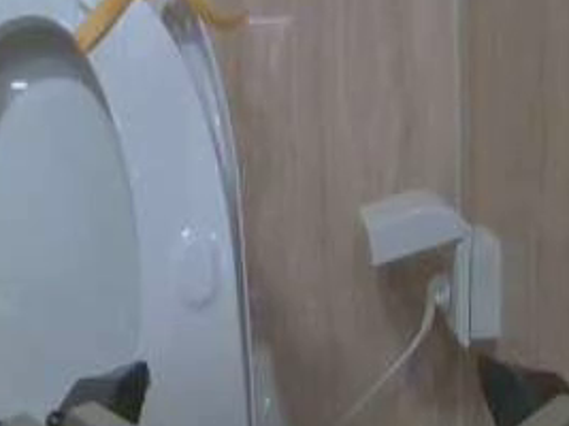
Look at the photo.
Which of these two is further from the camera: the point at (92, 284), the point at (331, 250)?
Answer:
The point at (331, 250).
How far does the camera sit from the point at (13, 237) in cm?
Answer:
63.8 cm.
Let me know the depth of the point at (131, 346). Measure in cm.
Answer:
64.0 cm.
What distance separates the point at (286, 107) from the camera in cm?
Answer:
92.8 cm.
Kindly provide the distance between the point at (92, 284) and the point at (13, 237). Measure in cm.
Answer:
8.0 cm.
